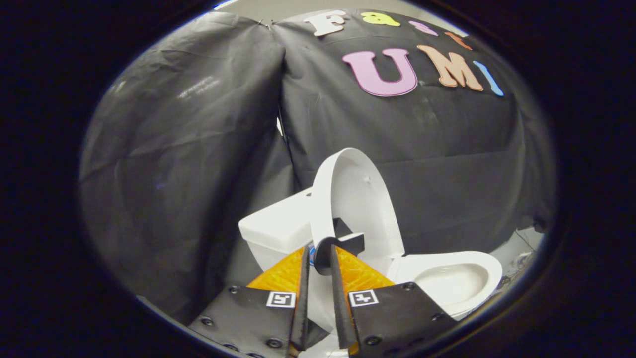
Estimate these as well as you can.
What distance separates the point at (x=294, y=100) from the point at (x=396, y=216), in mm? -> 723
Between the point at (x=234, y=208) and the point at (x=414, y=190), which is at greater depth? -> point at (x=414, y=190)
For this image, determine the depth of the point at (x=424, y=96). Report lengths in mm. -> 474
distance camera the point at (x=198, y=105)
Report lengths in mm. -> 303
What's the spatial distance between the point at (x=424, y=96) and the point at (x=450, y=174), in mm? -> 399
